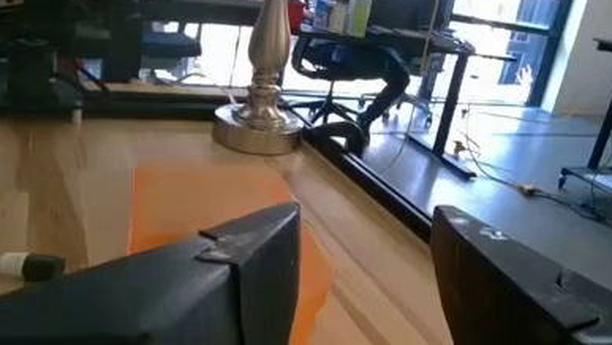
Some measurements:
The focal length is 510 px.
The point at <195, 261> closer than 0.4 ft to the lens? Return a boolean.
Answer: True
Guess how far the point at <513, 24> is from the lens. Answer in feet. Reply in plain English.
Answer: I'd say 15.0 ft.
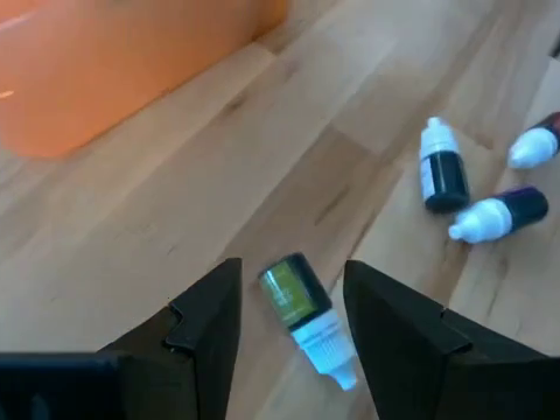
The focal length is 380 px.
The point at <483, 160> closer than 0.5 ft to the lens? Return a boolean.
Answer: False
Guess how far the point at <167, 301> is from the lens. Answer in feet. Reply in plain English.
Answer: I'd say 0.4 ft.
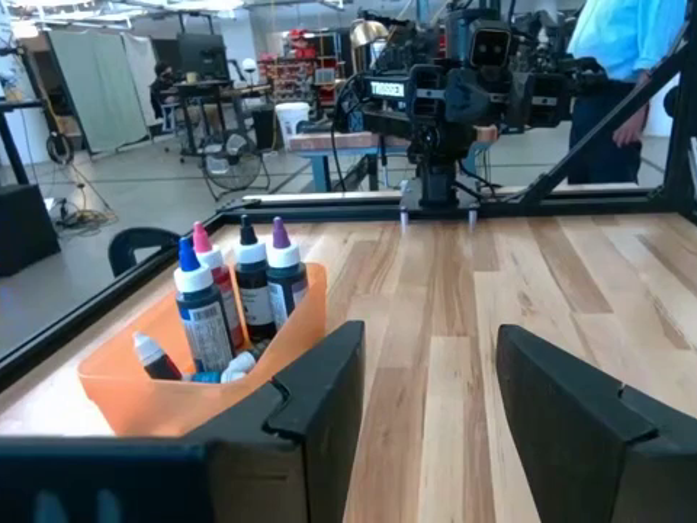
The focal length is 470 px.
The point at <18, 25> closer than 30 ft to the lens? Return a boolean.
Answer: True
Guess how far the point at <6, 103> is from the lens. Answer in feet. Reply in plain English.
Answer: I'd say 11.3 ft.
